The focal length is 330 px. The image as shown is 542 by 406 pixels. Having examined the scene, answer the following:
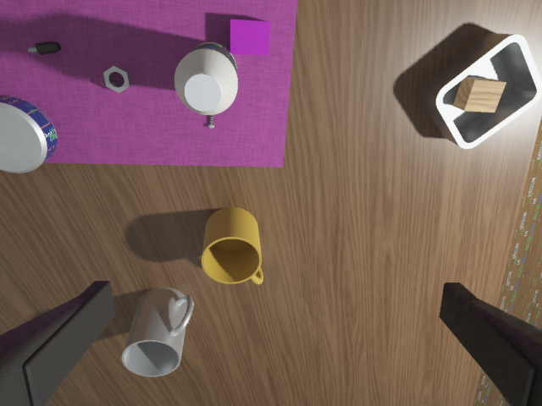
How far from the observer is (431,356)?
72.5 centimetres

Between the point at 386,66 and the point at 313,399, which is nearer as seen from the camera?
the point at 386,66

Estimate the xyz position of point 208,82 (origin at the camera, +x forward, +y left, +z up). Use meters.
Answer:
(0.274, 0.051, 0.099)

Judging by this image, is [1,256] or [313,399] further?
[313,399]

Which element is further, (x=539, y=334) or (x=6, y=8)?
(x=6, y=8)

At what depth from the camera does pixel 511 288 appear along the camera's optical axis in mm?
1863

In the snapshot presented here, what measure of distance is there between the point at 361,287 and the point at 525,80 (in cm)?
38.8

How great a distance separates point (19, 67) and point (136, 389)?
0.613m

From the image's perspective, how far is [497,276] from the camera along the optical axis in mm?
622

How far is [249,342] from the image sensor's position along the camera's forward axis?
0.644 metres

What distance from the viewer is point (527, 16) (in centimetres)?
40.6

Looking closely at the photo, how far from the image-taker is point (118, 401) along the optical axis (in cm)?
69.4

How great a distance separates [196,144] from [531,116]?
467mm

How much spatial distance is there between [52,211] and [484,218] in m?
0.664

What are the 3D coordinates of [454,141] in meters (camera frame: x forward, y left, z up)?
(0.444, -0.243, 0.081)

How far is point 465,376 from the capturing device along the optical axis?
77.7 centimetres

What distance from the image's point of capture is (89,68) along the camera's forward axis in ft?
1.263
